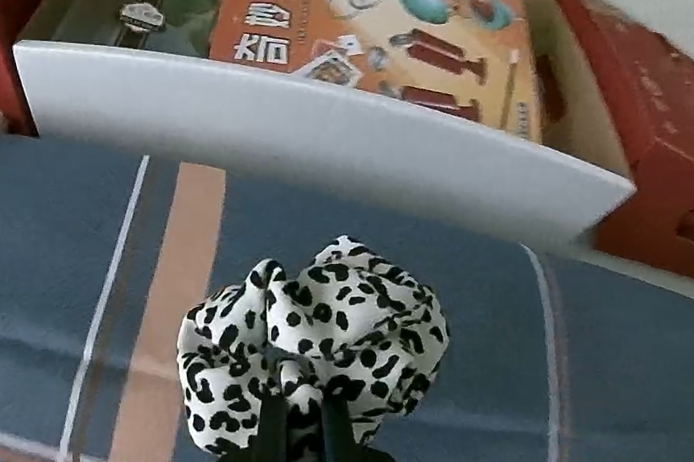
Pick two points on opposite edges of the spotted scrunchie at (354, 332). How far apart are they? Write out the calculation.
Physical size ≈ 7.4 cm
Edges: (194, 441), (412, 276)
Size in the image = √((412 − 194)² + (441 − 276)²) = 273 px
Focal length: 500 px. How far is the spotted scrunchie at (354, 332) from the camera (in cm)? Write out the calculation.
Distance from the camera = focal length × physical size / size in the image = 500 × 7.4 / 273 = 13.6 cm
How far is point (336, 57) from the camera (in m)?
0.30
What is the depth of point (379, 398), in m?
0.12
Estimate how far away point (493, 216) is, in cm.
31.4
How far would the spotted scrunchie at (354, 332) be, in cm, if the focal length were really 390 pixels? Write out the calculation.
Distance from the camera = focal length × physical size / size in the image = 390 × 7.4 / 273 = 10.6 cm
